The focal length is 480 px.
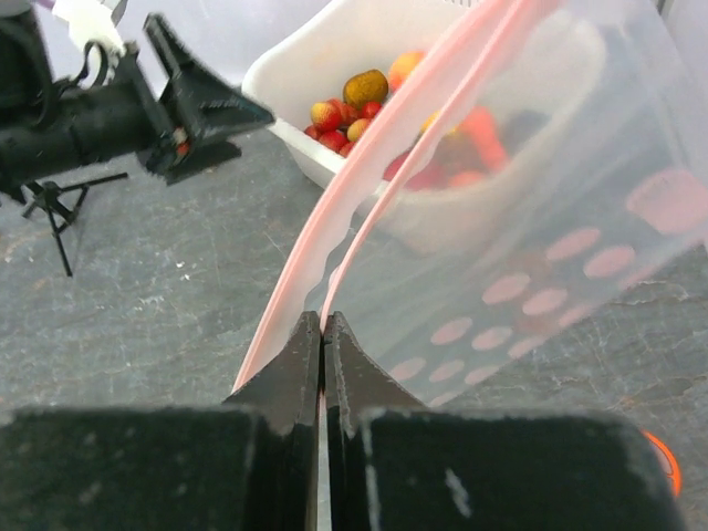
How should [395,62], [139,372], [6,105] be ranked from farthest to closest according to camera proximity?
[395,62] > [139,372] > [6,105]

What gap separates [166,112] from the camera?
369 mm

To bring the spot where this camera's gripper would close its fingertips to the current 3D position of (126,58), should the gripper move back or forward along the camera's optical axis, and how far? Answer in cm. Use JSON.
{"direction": "forward", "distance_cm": 20.6}

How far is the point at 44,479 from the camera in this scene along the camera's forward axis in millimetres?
30

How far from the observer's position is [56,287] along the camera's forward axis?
0.656 meters

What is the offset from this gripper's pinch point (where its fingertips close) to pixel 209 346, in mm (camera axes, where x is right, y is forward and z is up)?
(-161, 406, -79)

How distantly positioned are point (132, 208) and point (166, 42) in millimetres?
412

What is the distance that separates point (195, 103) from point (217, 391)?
312 mm

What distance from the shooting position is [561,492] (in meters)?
0.031

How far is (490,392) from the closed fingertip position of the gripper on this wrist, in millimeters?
361

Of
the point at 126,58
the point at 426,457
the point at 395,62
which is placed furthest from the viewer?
the point at 395,62

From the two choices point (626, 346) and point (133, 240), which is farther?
point (133, 240)

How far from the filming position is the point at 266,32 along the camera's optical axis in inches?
29.28

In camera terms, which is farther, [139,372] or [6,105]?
[139,372]

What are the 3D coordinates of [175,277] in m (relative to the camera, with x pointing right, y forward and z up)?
(-0.236, 0.619, -0.015)

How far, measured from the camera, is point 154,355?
22.20 inches

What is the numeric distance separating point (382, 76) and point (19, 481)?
0.691 meters

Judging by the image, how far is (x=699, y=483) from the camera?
1.301 ft

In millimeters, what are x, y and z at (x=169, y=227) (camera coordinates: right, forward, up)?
(-262, 666, 54)

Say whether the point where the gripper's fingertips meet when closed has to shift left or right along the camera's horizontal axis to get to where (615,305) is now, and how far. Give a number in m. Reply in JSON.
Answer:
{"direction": "right", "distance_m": 0.267}

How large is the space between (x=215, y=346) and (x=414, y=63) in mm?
445

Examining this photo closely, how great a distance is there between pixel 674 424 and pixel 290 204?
475 millimetres

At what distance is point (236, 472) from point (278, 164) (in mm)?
677

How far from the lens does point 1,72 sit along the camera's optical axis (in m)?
0.286

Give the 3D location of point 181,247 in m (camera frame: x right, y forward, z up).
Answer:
(-0.235, 0.642, 0.025)

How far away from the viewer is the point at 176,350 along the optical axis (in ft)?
1.843
